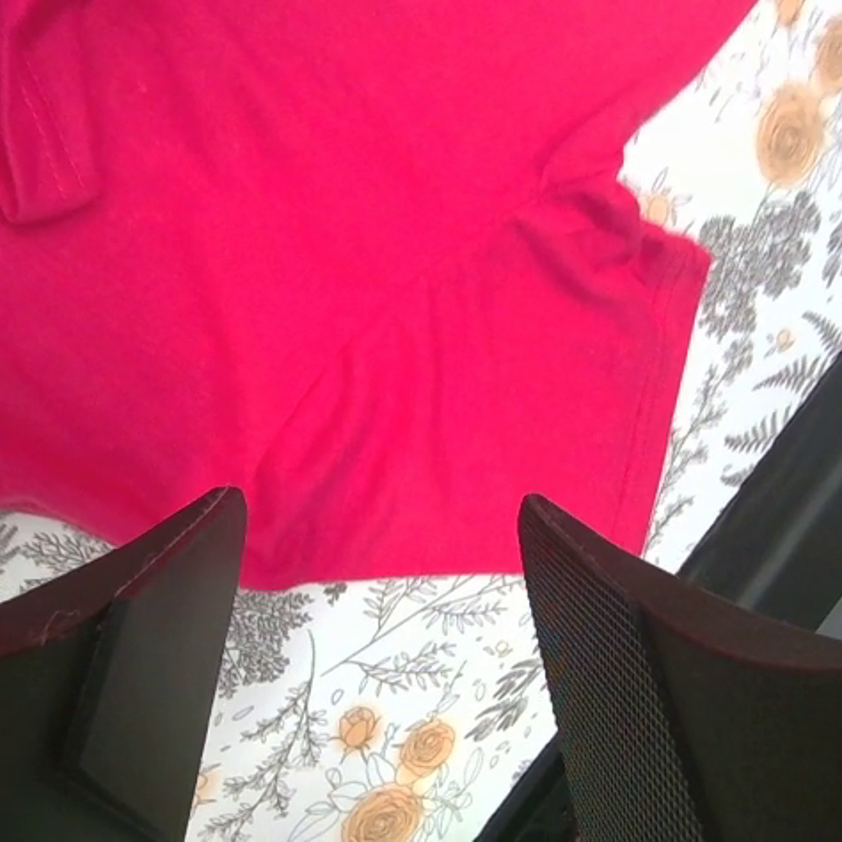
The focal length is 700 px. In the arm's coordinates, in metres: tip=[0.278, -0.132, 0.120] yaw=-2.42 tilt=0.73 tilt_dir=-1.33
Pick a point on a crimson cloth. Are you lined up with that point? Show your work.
Crimson cloth: pixel (311, 251)
Spot straight below the gripper: (265, 406)
Offset right in the image ≈ 0.018 m
Offset up in the image ≈ 0.052 m
Image right, in the arm's axes = (cos(yaw), sin(yaw)) = (cos(-2.42), sin(-2.42)) = (-0.751, -0.661)
Image up, in the arm's axes = (-sin(yaw), cos(yaw)) = (0.661, -0.751)
Move = offset right × image right + offset up × image up = 0.018 × (-0.751, -0.661) + 0.052 × (0.661, -0.751) = (0.021, -0.051) m
Target = tip + move = (0.278, -0.132) + (0.021, -0.051) = (0.299, -0.183) m
Distance to move = √(0.021² + (-0.051)²) = 0.055 m
Lined up (within 0.02 m)? 0.055 ≥ 0.02, so no
